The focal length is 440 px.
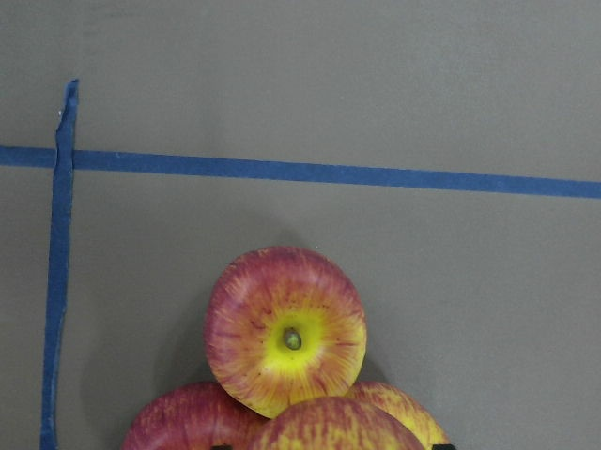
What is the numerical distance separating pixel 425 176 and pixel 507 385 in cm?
11.9

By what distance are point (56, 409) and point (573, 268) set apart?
0.272 meters

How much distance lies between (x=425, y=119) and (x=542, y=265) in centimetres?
10.0

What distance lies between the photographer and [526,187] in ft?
0.766

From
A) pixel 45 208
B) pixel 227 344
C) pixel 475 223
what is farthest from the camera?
pixel 475 223

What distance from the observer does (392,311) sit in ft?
0.734

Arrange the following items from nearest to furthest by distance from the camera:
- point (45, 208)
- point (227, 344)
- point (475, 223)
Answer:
point (227, 344), point (45, 208), point (475, 223)

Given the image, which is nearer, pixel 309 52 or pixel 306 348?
pixel 306 348

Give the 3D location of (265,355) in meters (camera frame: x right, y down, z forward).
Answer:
(-0.013, 0.047, 0.159)

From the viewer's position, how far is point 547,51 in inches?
9.33

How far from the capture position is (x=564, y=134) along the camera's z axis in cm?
23.7

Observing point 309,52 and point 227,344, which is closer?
point 227,344

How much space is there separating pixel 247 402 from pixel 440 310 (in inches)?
4.55

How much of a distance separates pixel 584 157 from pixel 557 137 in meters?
0.019

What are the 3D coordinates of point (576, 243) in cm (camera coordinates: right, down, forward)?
(14.9, 0.9, 23.6)

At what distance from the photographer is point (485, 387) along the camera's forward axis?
22.8 cm

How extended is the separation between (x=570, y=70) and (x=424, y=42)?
0.084 m

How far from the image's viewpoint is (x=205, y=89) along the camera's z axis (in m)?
0.215

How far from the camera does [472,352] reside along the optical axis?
228 mm

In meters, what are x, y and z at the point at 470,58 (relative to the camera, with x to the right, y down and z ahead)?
(0.090, -0.090, 0.231)

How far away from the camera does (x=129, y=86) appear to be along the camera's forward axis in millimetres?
211

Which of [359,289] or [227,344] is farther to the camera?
[359,289]

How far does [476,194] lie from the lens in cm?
23.0
